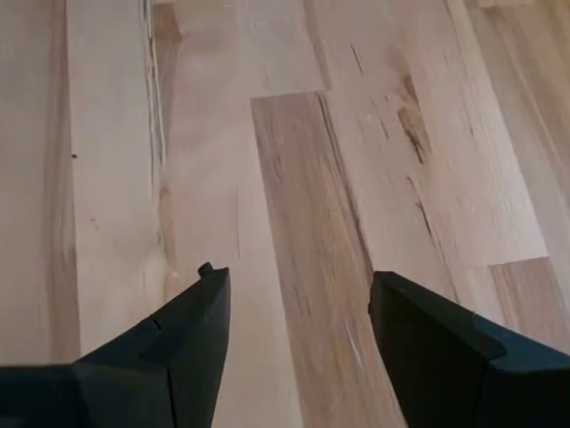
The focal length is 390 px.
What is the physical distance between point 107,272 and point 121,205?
0.03m

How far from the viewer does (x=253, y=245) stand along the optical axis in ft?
0.59

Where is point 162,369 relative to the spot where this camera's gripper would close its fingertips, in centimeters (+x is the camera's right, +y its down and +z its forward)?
(-2.4, 0.4, -5.4)

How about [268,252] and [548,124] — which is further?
[548,124]

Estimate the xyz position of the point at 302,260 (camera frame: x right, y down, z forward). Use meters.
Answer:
(0.008, 0.022, 0.180)

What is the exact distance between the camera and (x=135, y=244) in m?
0.17

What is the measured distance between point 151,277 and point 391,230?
114 mm

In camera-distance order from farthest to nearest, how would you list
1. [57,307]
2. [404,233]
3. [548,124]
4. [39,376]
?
[548,124], [404,233], [57,307], [39,376]

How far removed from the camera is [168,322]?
2.81 inches

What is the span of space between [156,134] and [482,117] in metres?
0.17

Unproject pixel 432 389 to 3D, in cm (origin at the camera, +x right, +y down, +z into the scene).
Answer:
(2.8, 3.3, 7.4)

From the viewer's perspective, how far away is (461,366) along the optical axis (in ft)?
0.21

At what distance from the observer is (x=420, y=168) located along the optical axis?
0.20m

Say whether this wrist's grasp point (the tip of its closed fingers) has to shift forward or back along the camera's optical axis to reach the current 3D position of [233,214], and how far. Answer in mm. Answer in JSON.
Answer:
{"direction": "forward", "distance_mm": 72}

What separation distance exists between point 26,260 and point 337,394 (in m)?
0.15

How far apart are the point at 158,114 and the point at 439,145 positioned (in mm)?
144

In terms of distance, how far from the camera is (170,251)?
0.17 m

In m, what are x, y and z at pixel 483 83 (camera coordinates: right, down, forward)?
(0.109, -0.071, 0.216)

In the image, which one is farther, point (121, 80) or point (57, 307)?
point (121, 80)

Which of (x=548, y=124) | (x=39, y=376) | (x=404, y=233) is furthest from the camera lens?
(x=548, y=124)

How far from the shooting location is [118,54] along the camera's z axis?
0.20m

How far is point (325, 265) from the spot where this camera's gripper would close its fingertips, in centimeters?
7.2

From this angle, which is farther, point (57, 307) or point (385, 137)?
point (385, 137)

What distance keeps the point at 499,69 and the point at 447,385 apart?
207mm

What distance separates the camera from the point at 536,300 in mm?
187

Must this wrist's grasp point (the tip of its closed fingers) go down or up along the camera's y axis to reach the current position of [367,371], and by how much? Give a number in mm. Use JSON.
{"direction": "down", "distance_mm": 50}

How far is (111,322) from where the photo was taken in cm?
16.4
